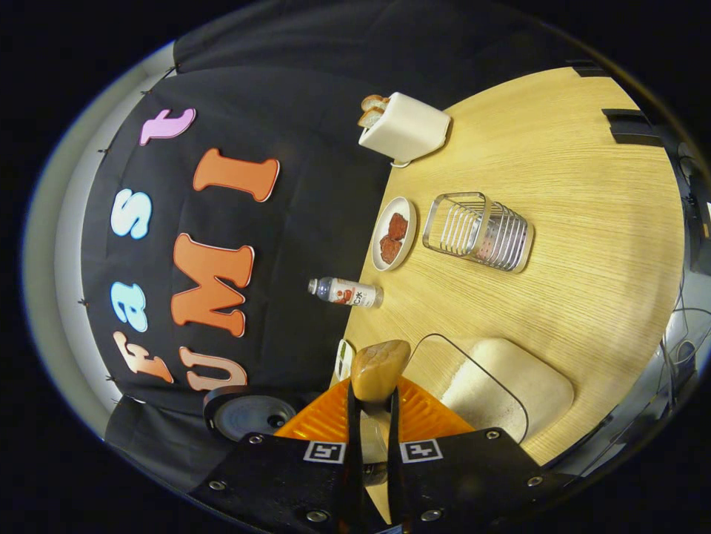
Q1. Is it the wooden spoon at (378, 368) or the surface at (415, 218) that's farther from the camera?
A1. The surface at (415, 218).

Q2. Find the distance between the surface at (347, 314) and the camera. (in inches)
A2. 34.9 in.

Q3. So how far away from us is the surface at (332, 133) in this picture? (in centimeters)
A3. 70.5 cm.

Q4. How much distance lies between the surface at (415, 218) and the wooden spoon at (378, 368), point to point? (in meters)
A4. 0.473 m.

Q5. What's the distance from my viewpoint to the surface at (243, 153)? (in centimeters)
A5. 64.8 cm.

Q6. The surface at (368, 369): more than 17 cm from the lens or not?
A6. No.

